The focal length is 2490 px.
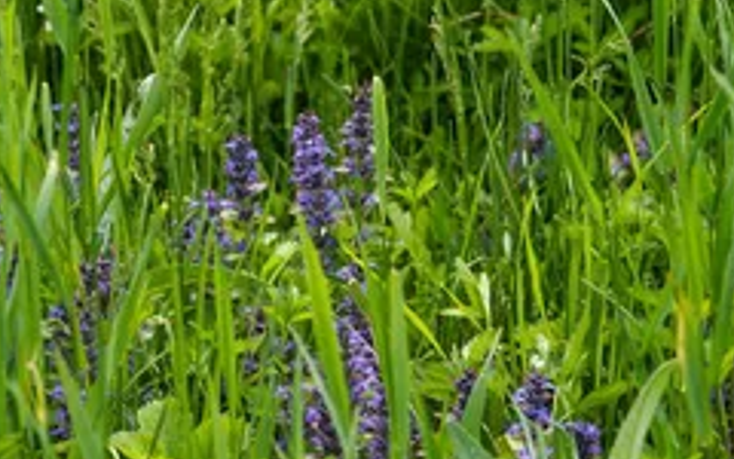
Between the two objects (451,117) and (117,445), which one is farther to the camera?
(451,117)

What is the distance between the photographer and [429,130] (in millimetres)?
3307

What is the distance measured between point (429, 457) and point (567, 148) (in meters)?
0.42

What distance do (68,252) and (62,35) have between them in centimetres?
23

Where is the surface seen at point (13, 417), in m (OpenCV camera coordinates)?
(-0.32, 0.17, 2.26)

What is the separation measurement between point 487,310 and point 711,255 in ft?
0.73

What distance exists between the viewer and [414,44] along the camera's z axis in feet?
11.1

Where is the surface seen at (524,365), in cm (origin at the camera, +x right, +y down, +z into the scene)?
(16, 14, 248)

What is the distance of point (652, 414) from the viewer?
2.18m

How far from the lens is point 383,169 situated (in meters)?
2.47

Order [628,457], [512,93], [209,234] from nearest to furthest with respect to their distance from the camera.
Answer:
[628,457]
[209,234]
[512,93]

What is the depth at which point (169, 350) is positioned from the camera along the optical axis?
248cm

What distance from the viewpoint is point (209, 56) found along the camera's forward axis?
2.55 m

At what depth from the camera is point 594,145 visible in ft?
9.42

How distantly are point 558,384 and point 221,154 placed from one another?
81cm

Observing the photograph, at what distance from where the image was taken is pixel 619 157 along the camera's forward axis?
3.18 meters

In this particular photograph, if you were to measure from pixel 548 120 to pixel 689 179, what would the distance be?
0.66 feet

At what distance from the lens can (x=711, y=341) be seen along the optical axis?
7.47 ft

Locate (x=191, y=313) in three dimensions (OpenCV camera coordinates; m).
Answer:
(-0.19, 0.09, 2.66)

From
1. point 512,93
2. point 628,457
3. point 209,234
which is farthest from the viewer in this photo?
point 512,93

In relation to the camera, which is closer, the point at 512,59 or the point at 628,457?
the point at 628,457

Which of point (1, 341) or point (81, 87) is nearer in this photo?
point (1, 341)

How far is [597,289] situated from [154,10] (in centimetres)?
106
